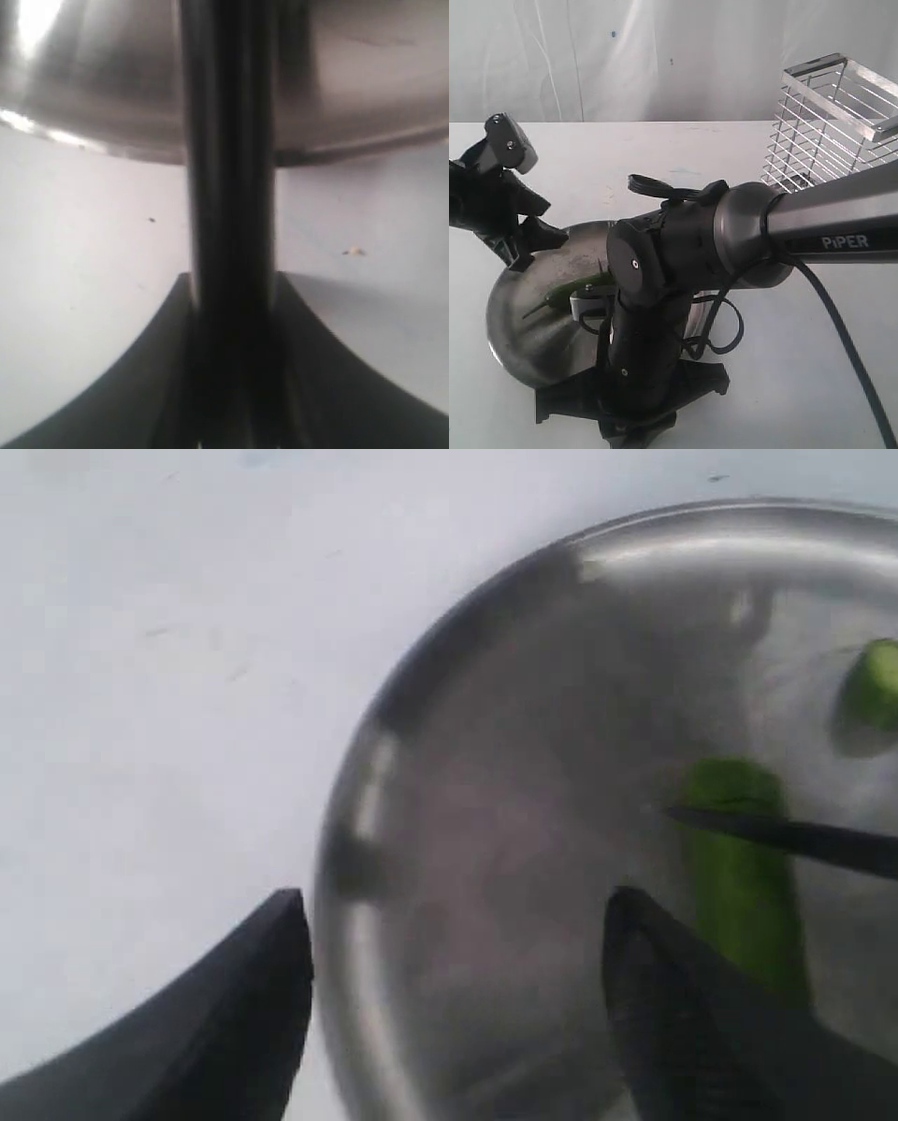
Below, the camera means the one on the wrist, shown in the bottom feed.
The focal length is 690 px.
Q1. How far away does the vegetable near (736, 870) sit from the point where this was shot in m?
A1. 0.186

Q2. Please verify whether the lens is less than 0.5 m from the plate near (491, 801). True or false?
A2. true

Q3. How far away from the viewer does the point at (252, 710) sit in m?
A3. 0.236

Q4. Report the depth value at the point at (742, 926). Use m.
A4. 0.181

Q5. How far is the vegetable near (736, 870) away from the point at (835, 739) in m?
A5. 0.051

